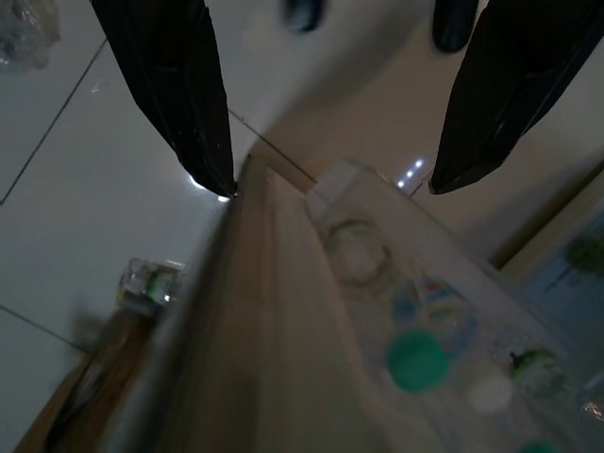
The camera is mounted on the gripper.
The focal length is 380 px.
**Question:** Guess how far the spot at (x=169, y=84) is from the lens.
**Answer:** Close to 0.069 m.

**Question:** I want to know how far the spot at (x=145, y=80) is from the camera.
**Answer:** That's 0.068 m.

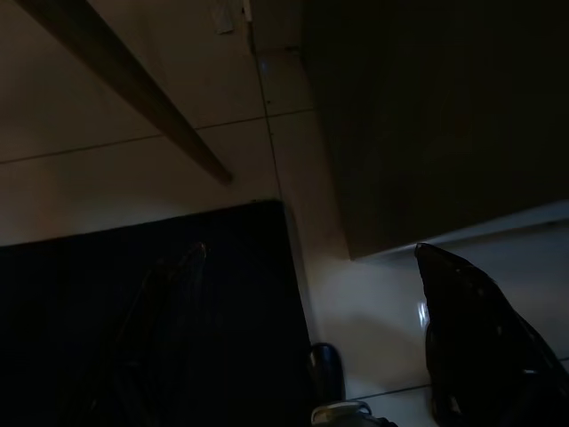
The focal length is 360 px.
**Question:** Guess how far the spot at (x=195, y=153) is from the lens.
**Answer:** Close to 0.558 m.

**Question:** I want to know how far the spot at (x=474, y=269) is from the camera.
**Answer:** That's 0.090 m.

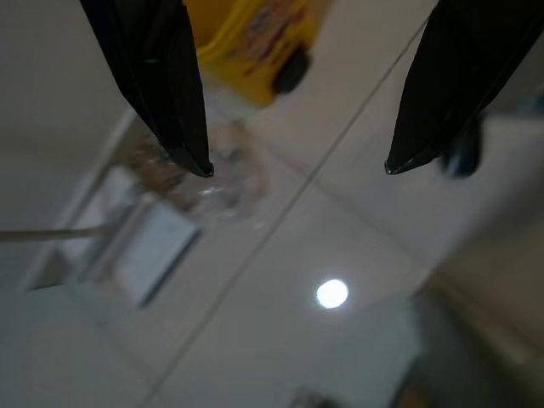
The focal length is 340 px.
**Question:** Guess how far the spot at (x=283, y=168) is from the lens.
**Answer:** Close to 0.694 m.

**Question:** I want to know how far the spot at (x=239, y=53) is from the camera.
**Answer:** That's 0.484 m.

